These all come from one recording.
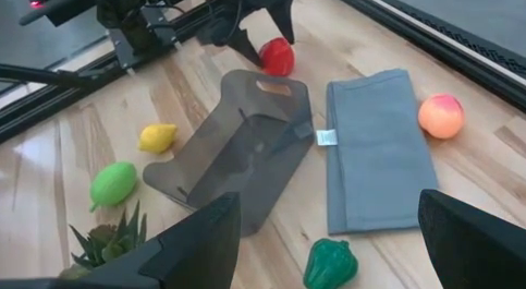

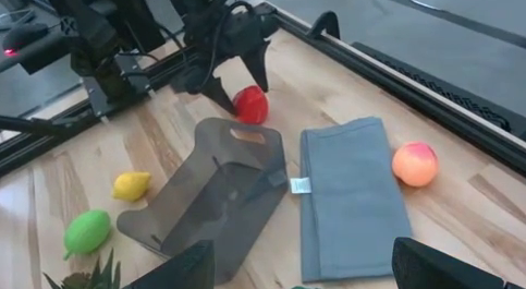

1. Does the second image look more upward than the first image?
Yes
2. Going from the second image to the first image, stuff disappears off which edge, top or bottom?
Top
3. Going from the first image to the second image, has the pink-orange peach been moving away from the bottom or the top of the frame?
The top
